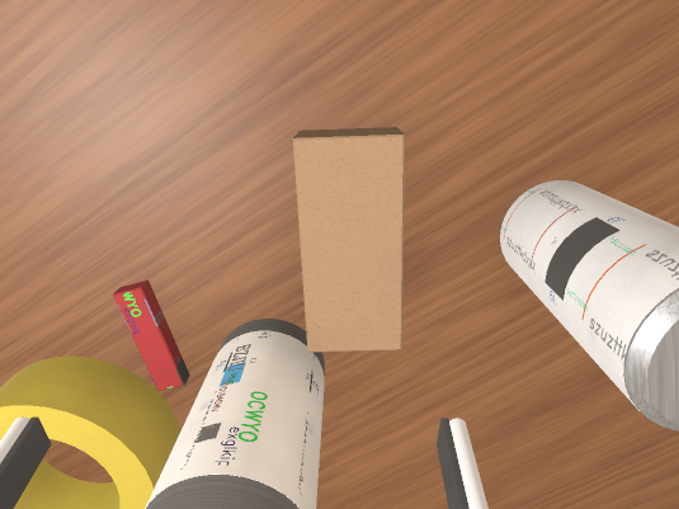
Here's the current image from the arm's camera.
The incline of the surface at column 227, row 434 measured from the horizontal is 90°.
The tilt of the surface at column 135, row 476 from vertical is 90°.
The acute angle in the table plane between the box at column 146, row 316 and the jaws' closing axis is 75°.
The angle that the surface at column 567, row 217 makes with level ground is 90°.
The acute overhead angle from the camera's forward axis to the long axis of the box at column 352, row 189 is 4°.
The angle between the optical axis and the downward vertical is 19°.
